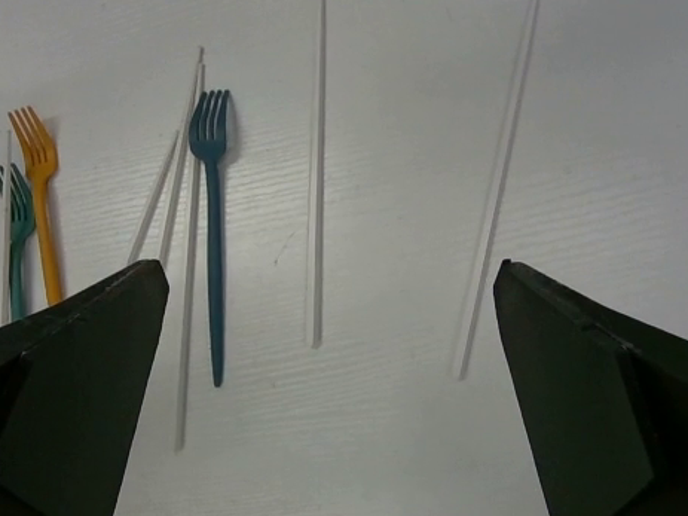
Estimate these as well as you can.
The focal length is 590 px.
The left/right gap between the gripper fingers and the teal fork at (17, 232) measures 0.200 metres left.
For the fingers to line up with the blue fork at (213, 240), the hand should shift 0.067 metres left.
Ignoring sideways offset, the blue fork at (213, 240) is ahead of the fingertips along the tool axis by 0.122 metres.
Of the single chopstick at (502, 165) and the orange fork at (40, 195), the one with less distance to the fingertips is the single chopstick.
Depth-wise, along the approach, the teal fork at (17, 232) lies in front of the fingers by 0.143 metres.
